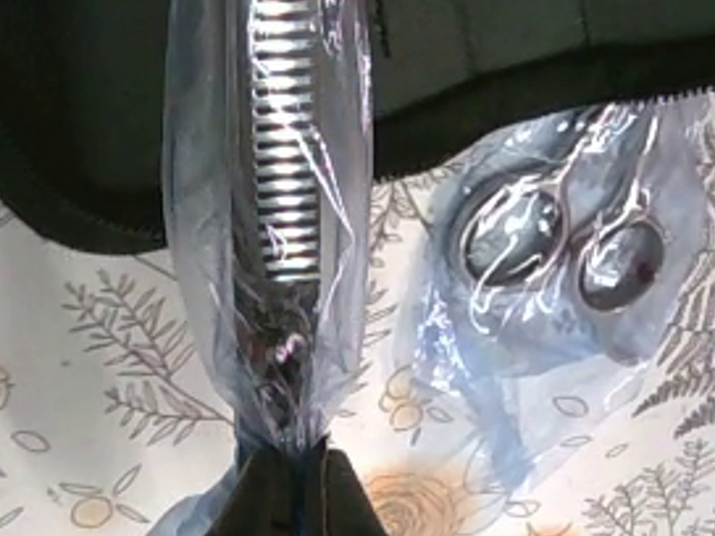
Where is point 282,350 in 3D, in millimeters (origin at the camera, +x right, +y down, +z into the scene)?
(-10, 11, 135)

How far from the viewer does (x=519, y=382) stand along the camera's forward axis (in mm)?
251

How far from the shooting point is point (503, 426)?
258 mm

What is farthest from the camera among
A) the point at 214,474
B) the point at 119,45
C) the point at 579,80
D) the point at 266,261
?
the point at 214,474

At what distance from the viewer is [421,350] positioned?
0.773ft

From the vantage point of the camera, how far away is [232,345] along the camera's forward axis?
134 mm

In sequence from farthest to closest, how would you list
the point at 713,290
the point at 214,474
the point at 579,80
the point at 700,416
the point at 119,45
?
the point at 700,416 → the point at 713,290 → the point at 214,474 → the point at 579,80 → the point at 119,45

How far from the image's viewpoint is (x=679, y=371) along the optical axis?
270 millimetres

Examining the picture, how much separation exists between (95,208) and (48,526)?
0.263 feet

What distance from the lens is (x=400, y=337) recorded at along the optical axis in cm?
23.1

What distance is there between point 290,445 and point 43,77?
79 mm

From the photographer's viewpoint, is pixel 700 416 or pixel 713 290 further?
pixel 700 416

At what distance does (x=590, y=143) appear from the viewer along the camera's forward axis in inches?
8.66

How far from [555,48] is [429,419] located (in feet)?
0.30

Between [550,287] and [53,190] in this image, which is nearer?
[53,190]

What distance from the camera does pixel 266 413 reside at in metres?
0.14

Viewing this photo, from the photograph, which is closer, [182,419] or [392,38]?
[392,38]

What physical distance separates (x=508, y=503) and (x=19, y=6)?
0.582 feet

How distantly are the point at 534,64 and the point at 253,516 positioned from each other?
12.2 cm

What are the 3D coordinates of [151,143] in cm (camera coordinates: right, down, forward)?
(-3.7, -2.2, 18.6)

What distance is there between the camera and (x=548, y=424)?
0.26 metres

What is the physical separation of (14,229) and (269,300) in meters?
0.07

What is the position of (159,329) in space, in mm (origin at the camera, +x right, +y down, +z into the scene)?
(-40, 13, 208)
